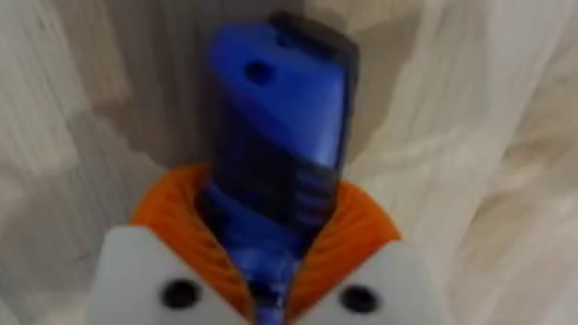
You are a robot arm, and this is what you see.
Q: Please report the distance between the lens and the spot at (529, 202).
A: The camera is 26.6 centimeters from the spot at (529, 202).
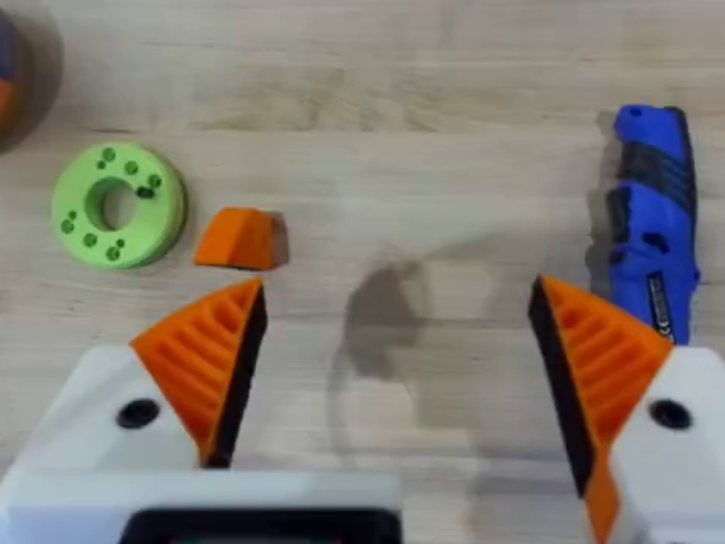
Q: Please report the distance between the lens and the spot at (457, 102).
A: The camera is 38.9 centimeters from the spot at (457, 102).
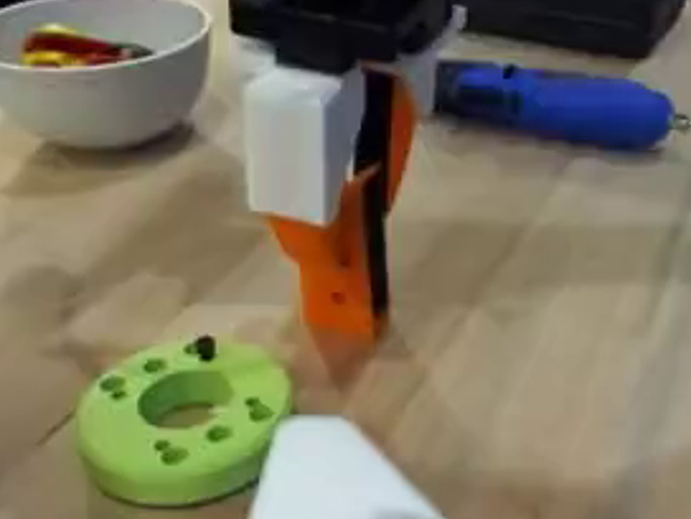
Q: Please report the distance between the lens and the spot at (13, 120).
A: The camera is 64.4 centimeters from the spot at (13, 120).
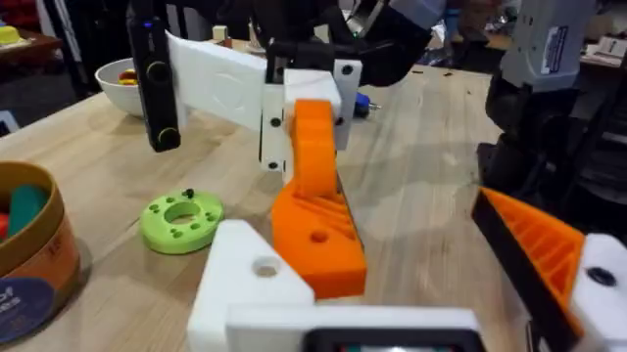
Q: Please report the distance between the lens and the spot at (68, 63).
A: The camera is 256.4 centimeters from the spot at (68, 63).
